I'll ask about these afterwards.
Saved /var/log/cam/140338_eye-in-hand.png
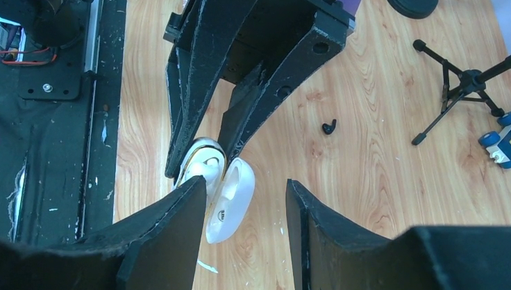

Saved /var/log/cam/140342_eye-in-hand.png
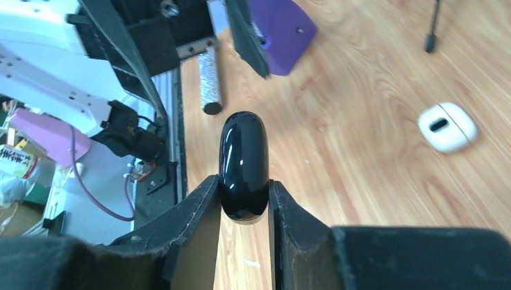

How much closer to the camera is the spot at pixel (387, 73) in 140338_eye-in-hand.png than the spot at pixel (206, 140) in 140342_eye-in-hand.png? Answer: 3.2 in.
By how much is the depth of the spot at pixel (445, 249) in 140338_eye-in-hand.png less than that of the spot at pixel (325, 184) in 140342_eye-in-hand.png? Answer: 14.3 in.
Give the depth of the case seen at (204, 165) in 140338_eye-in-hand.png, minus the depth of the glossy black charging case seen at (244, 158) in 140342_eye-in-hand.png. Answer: 1.2 in.
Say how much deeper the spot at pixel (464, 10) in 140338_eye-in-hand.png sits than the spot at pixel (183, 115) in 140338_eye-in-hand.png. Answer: 16.7 in.
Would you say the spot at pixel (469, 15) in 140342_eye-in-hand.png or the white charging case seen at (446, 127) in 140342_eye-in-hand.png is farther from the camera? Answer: The spot at pixel (469, 15) in 140342_eye-in-hand.png.
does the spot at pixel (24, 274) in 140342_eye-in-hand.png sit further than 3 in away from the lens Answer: No.
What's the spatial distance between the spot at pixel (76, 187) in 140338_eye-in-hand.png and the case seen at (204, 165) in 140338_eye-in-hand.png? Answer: 11.0 in.
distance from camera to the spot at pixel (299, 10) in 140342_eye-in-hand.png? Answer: 19.5 in.
